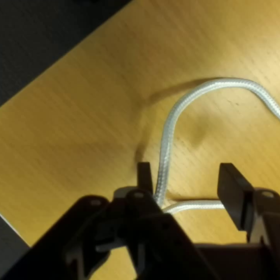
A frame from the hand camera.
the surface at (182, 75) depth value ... 0.20 m
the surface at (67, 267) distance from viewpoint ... 0.09 m
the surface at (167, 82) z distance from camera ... 0.20 m
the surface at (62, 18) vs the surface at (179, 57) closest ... the surface at (179, 57)
